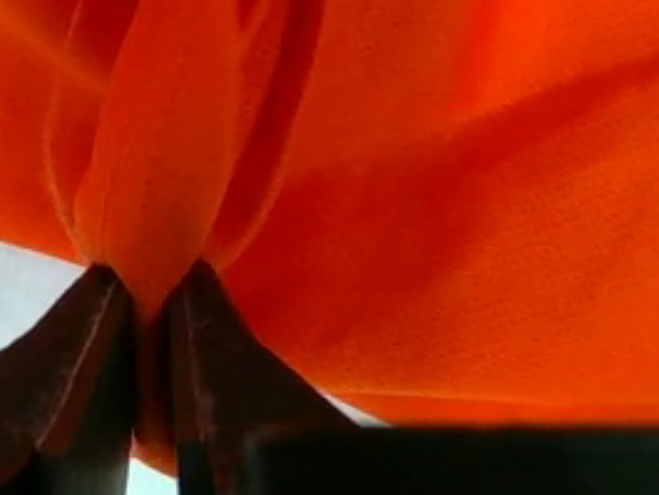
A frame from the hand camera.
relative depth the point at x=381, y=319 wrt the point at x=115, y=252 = 4 centimetres
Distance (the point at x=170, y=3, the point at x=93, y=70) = 2 centimetres
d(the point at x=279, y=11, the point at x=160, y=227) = 4 centimetres
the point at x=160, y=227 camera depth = 14 centimetres
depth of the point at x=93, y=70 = 16 centimetres
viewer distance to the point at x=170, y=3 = 15 centimetres
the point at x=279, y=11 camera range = 16 centimetres
